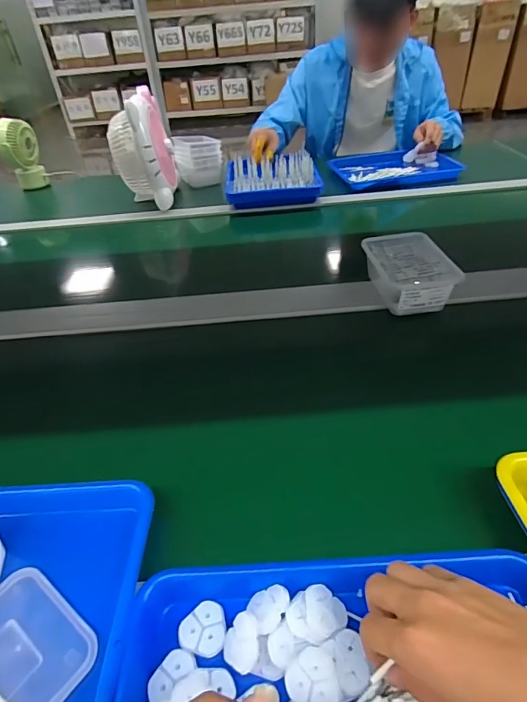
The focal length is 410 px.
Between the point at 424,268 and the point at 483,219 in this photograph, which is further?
the point at 483,219

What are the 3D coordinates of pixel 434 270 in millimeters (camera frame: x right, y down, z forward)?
(265, -126, 635)

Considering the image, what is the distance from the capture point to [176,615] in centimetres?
33.5

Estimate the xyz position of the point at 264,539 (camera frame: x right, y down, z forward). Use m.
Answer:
(0.002, 0.319, 0.693)

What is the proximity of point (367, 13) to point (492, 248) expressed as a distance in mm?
869

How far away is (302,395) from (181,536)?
31.7cm

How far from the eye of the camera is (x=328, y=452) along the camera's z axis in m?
0.724

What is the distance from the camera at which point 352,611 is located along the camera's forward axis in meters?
0.328

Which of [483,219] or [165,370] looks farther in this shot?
[483,219]

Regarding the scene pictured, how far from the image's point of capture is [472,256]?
1562 millimetres

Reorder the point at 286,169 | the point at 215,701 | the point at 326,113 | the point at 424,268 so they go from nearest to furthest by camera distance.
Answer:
the point at 215,701, the point at 424,268, the point at 286,169, the point at 326,113

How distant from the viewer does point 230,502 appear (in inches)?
28.12

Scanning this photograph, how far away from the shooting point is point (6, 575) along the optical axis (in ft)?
1.209

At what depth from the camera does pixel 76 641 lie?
0.326 m

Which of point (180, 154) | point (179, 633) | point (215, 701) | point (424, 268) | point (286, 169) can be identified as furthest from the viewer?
point (180, 154)

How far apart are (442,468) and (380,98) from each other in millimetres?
1262

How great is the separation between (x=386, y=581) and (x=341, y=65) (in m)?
1.501

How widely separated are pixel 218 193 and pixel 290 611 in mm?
1189

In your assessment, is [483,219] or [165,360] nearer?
[165,360]

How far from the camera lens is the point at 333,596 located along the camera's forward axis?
334 mm

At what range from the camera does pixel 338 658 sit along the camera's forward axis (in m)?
0.296

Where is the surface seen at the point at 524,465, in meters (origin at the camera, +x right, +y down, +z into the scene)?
(0.250, 0.110, 0.391)

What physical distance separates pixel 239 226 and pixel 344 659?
1.075 meters
